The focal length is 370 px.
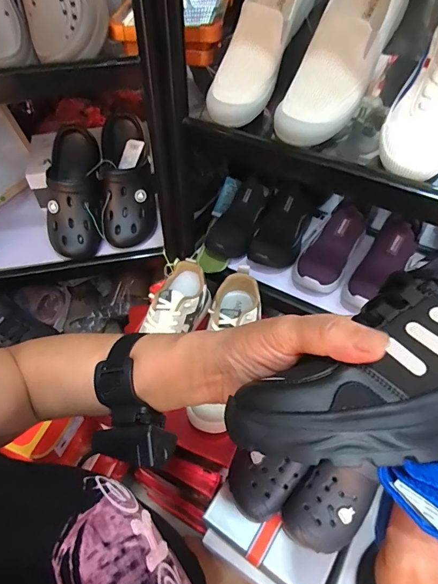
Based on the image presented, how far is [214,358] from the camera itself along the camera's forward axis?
0.826ft

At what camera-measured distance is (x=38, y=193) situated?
0.826m

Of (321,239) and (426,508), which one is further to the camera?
(321,239)

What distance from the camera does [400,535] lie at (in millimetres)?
209

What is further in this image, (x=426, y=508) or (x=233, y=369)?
(x=233, y=369)

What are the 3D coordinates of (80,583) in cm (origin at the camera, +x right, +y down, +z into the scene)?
(-7.4, 15.6, 18.6)

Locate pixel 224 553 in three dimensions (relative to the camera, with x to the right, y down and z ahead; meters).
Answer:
(0.007, 0.481, 0.662)

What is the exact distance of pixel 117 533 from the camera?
0.213m

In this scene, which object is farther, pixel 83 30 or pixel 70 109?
pixel 70 109

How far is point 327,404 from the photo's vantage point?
0.191 meters

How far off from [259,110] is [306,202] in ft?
0.810

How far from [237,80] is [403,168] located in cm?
25.5

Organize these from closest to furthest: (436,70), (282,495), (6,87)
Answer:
1. (436,70)
2. (6,87)
3. (282,495)

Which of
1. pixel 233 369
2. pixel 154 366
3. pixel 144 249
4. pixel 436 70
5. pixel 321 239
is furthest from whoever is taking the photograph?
pixel 144 249

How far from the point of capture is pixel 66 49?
1.724ft

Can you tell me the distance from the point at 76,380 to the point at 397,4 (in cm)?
56.0

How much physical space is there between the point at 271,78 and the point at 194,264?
12.14 inches

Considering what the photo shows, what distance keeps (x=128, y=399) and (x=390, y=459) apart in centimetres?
18.7

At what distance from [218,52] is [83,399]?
0.542 meters

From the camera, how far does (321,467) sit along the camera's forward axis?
0.596 metres

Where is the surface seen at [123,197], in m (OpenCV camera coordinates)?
(-0.200, -0.190, 0.766)

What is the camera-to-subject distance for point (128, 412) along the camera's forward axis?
0.944 feet

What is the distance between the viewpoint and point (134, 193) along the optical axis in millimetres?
769
